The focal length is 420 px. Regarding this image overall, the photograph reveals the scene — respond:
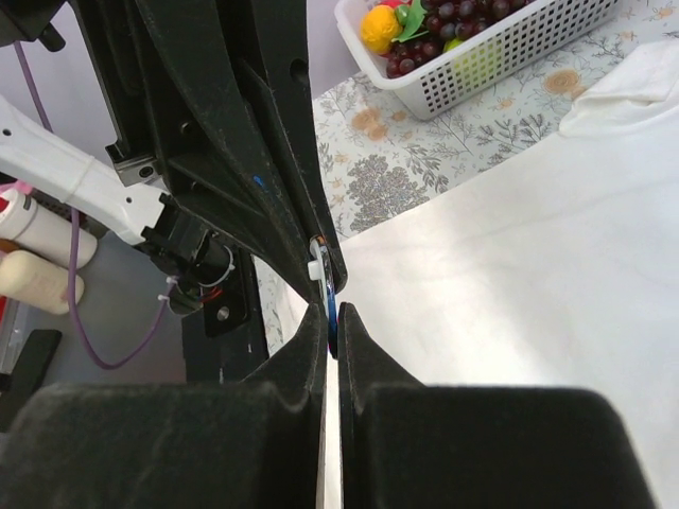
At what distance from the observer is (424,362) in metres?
0.42

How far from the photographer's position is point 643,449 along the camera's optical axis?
0.31m

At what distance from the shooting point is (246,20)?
13.0 cm

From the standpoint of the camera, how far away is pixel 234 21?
13.5cm

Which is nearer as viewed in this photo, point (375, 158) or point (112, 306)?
point (375, 158)

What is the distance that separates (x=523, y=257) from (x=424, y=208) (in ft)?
0.43

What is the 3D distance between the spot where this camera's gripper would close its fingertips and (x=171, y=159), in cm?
8.8

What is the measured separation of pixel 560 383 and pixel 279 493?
0.38 metres

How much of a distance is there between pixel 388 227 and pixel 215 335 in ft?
0.89

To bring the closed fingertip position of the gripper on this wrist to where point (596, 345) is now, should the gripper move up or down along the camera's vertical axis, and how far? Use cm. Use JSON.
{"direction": "down", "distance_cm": 5.6}

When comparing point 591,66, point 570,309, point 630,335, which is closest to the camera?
point 630,335

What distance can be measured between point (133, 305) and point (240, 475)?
719 mm

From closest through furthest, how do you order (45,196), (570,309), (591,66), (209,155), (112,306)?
(209,155)
(570,309)
(591,66)
(112,306)
(45,196)

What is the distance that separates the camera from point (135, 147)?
16.9 cm

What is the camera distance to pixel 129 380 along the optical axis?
1.945 ft

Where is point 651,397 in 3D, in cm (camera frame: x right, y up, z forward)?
(24.7, -10.9, 32.6)

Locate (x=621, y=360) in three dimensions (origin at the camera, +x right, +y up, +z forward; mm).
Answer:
(237, -85, 347)

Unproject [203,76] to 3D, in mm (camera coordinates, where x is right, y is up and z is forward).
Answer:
(-41, 55, 125)

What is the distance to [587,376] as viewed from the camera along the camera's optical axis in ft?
1.15

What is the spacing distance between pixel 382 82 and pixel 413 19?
0.14 metres

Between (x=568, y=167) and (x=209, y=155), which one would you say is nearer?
(x=209, y=155)

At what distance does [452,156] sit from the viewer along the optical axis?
0.53 m

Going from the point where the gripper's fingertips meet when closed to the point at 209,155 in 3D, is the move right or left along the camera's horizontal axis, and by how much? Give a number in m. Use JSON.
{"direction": "left", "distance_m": 0.050}

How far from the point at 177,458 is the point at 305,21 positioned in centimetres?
14.2

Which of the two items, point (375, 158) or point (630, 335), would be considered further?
point (375, 158)

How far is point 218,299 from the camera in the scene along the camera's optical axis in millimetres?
584

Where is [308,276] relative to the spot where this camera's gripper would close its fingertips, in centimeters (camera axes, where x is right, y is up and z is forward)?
(-1.0, 1.3, 0.4)
